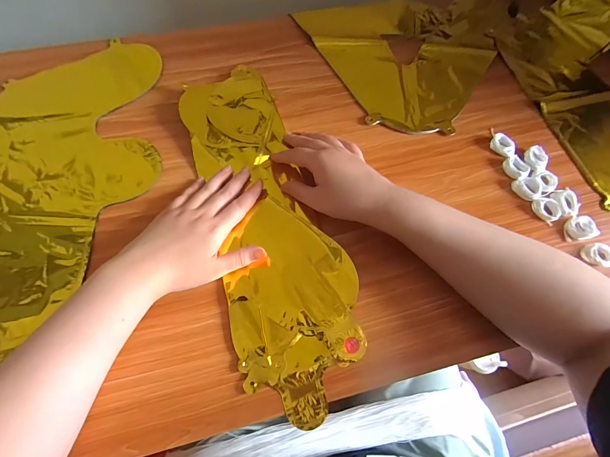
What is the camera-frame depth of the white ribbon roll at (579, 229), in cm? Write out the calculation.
Edge pixels: (563, 231), (600, 231)
Real size across the view ≈ 4.3 cm
Size in pixels = 600 − 563 = 37 px
Focal length ≈ 310 px
Depth = focal length × real size / size in pixels = 310 × 4.3 / 37 = 36.0 cm
